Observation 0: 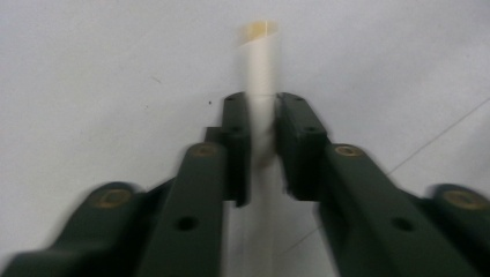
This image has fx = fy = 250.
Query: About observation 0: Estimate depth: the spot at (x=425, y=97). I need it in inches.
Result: 4.2 inches
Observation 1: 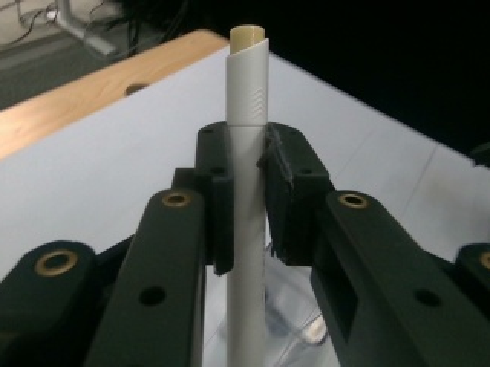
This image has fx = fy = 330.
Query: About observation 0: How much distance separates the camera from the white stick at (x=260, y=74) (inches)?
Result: 3.5 inches
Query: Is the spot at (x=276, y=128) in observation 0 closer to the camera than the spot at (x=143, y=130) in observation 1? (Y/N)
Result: Y
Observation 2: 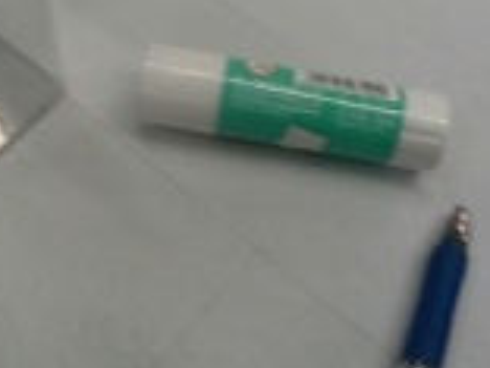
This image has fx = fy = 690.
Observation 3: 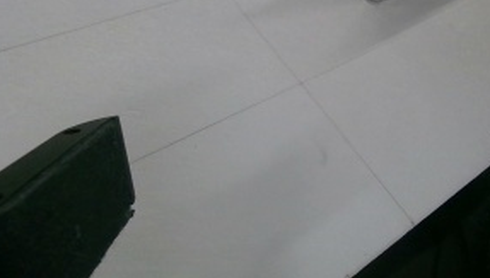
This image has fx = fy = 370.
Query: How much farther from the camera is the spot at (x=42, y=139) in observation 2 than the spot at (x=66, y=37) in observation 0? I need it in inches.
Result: 4.9 inches
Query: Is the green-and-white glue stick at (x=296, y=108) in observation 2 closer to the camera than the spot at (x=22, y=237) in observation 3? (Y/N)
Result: N
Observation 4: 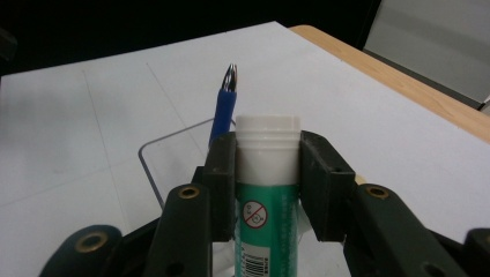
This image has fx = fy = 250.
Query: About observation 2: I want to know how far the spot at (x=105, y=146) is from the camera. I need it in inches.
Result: 8.8 inches
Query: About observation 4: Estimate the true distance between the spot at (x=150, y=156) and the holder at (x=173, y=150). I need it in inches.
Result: 1.0 inches
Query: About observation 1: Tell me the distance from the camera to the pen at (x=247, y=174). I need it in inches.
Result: 3.9 inches
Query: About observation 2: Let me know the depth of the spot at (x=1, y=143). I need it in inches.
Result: 8.6 inches
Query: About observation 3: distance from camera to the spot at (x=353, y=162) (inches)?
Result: 8.1 inches
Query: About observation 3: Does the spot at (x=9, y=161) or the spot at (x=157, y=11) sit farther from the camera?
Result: the spot at (x=157, y=11)
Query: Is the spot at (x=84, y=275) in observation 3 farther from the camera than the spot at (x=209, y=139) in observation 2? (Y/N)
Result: N
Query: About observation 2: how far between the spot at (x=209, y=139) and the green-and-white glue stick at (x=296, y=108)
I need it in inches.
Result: 1.3 inches
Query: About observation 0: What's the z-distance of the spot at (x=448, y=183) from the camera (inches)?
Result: 4.4 inches
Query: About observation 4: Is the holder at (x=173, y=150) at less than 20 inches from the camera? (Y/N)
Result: Y
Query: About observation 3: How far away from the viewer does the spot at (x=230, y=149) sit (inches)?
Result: 7.9 inches
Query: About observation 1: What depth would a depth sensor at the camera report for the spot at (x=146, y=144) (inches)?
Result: 16.2 inches
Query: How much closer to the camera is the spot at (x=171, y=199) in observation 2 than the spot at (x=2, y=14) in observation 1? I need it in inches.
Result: 54.9 inches
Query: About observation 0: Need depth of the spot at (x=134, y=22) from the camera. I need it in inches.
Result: 3.9 inches
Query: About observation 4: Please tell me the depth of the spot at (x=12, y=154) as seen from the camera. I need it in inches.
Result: 10.7 inches
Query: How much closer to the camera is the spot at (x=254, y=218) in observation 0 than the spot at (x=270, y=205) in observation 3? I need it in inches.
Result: 3.5 inches
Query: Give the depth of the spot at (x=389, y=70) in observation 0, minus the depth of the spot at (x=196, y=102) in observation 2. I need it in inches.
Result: -4.2 inches
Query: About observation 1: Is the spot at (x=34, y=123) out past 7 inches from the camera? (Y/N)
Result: Y
